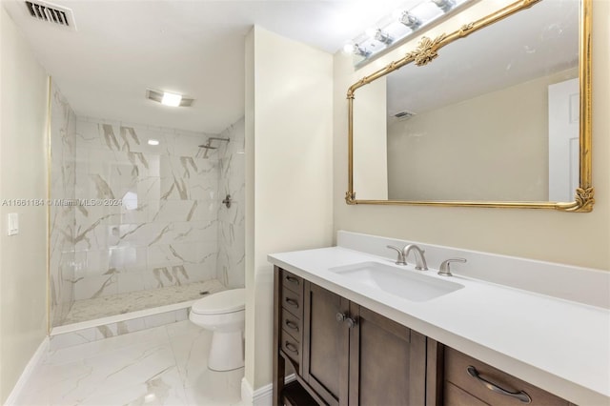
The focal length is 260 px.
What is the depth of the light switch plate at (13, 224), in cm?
154.4
